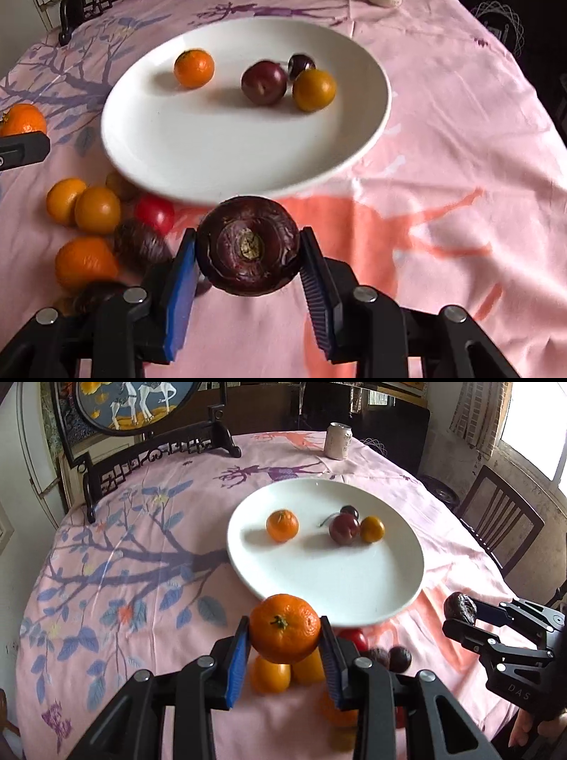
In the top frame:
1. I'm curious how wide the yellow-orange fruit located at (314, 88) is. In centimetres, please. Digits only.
3.9
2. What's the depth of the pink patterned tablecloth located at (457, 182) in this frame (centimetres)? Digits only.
19.7
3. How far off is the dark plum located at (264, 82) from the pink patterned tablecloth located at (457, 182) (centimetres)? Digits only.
17.5
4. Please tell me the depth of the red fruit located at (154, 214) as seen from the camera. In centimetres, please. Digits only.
19.1
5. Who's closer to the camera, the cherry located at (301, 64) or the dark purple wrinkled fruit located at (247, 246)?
dark purple wrinkled fruit
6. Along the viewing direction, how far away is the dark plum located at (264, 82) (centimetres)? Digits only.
25.1
